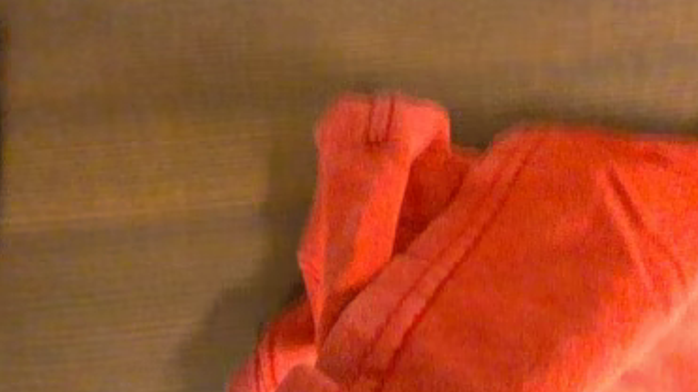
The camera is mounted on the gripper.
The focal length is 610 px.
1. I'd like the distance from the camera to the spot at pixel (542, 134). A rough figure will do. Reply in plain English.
Around 10 inches.
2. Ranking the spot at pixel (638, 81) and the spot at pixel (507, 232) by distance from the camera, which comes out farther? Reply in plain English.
The spot at pixel (638, 81) is deeper.
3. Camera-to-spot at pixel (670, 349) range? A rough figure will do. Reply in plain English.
Around 9 inches.
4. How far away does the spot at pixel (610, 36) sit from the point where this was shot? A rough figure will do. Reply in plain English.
Estimated at 10 inches.
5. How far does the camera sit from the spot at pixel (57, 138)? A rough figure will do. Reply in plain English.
10 inches or so.
